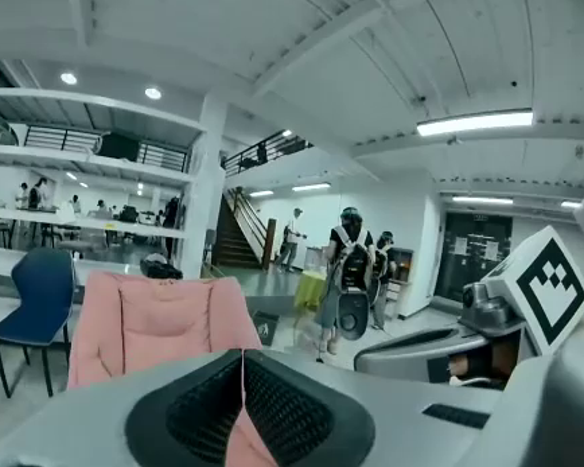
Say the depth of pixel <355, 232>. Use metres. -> 1.98
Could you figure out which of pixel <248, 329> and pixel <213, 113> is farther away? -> pixel <213, 113>
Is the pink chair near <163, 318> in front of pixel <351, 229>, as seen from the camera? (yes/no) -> yes
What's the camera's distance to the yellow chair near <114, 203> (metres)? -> not in the image
